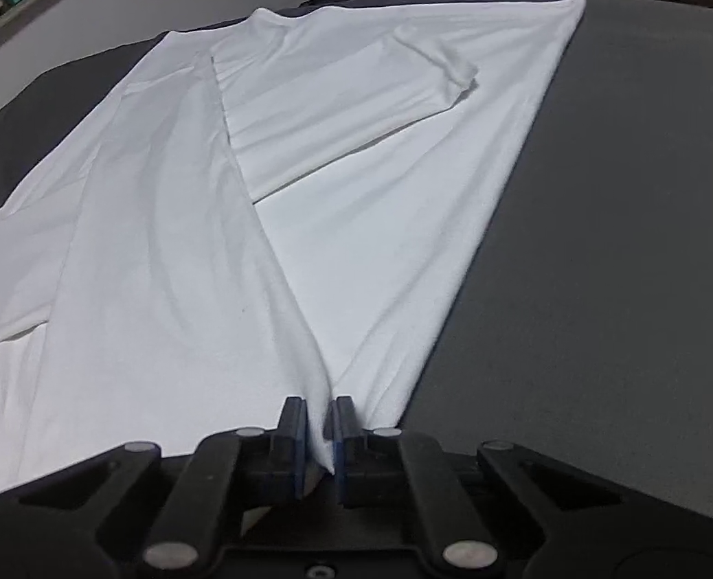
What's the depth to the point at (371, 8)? 15.7 inches.
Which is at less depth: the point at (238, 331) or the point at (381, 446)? The point at (381, 446).
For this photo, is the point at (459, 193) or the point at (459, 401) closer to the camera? The point at (459, 401).
